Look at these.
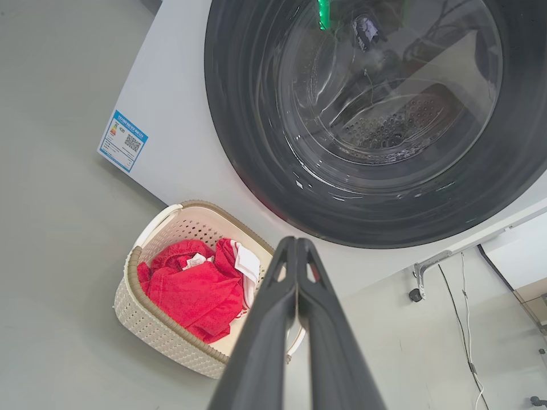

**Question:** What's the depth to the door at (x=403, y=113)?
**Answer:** 15.4 in

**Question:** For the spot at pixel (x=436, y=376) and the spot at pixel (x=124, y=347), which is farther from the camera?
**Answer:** the spot at pixel (x=436, y=376)

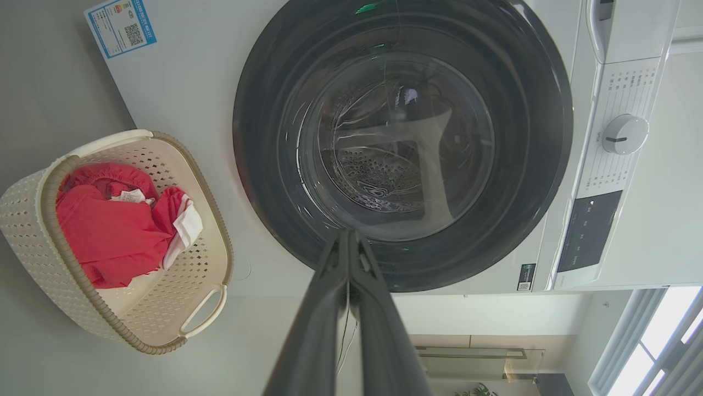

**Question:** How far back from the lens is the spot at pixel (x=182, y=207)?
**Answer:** 14.5 in

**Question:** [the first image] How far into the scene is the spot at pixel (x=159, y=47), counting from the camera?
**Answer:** 15.8 in

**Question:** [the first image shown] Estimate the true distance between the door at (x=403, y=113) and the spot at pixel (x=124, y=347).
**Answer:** 20.7 in

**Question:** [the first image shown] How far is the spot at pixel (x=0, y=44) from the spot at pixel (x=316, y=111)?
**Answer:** 25.6 in

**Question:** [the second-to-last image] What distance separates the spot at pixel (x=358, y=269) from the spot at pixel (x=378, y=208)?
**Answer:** 6.7 in

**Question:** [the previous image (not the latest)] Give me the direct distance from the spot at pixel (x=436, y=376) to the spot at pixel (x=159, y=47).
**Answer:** 48.0 in

